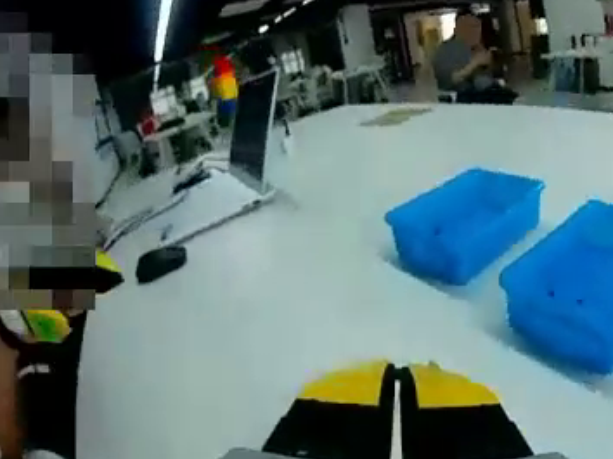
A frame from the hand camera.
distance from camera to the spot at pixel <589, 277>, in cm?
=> Around 27.5 cm
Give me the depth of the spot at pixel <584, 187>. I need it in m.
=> Around 0.426 m
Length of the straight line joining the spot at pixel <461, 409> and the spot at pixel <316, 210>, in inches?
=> Around 23.1 in
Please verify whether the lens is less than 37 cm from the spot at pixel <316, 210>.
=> Nope
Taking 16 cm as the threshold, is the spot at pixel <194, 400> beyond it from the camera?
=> Yep
